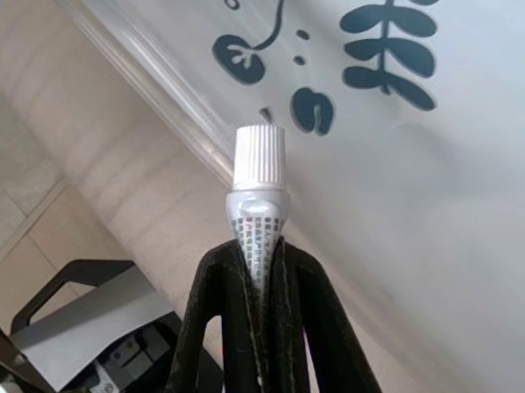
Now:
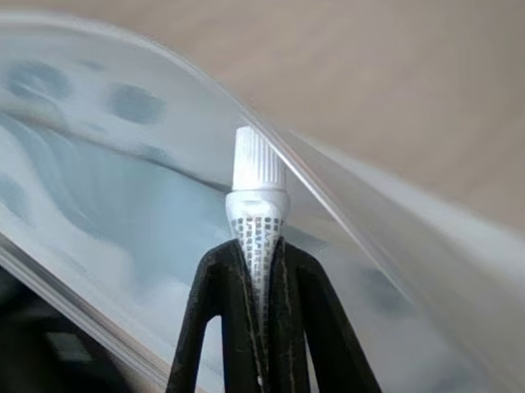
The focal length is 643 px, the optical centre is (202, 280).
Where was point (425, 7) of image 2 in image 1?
out of view
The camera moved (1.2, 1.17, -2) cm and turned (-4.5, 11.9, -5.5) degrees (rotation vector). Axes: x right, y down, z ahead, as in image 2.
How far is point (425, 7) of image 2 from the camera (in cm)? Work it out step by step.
In image 1: out of view, so can't triangulate
Depth ≈ 24.6 cm
